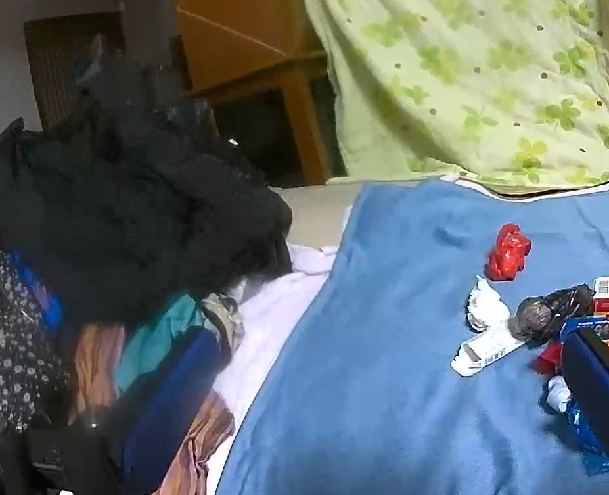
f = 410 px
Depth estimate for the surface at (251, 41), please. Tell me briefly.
The surface at (251, 41) sits about 109.1 cm away.

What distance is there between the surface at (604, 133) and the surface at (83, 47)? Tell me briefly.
472.7 cm or so.

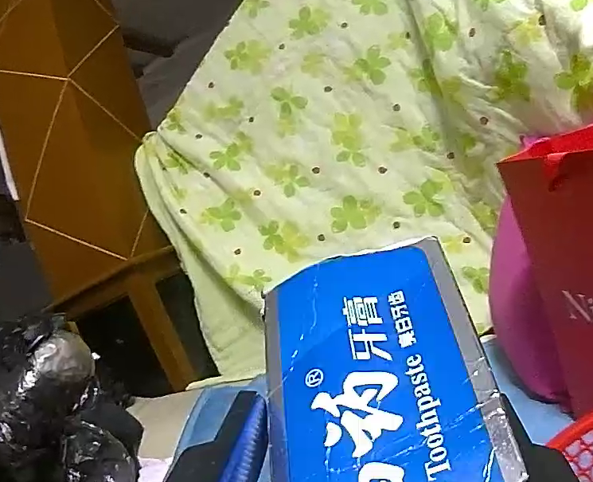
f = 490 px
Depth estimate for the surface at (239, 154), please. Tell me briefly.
The surface at (239, 154) sits about 138.8 cm away.

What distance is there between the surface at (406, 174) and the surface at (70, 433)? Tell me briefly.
110.6 cm or so.

